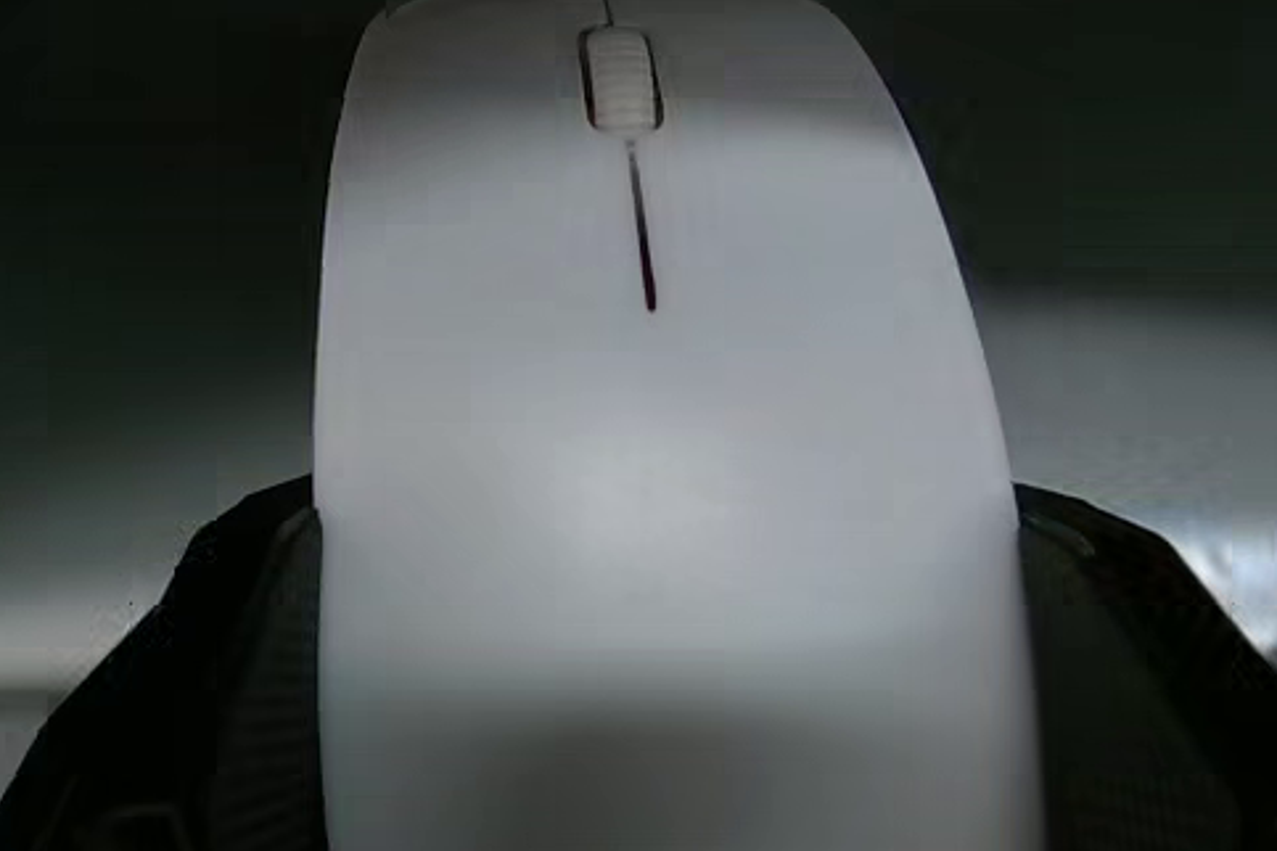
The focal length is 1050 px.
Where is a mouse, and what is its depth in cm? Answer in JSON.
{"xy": [675, 659], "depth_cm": 7.6}
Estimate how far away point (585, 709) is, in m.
0.075
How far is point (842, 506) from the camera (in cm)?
8.2
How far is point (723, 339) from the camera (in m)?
0.088
